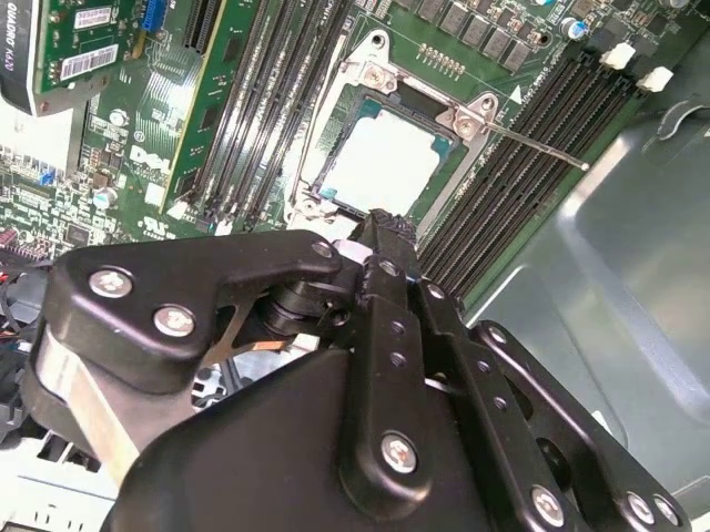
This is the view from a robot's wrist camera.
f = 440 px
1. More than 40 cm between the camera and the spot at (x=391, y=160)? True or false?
False
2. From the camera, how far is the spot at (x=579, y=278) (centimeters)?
~19.5 cm
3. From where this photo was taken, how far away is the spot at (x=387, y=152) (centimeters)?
~20.3 cm
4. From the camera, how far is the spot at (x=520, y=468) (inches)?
~2.7 in
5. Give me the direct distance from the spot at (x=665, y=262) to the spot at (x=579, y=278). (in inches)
~1.4 in
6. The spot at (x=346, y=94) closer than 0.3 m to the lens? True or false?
True
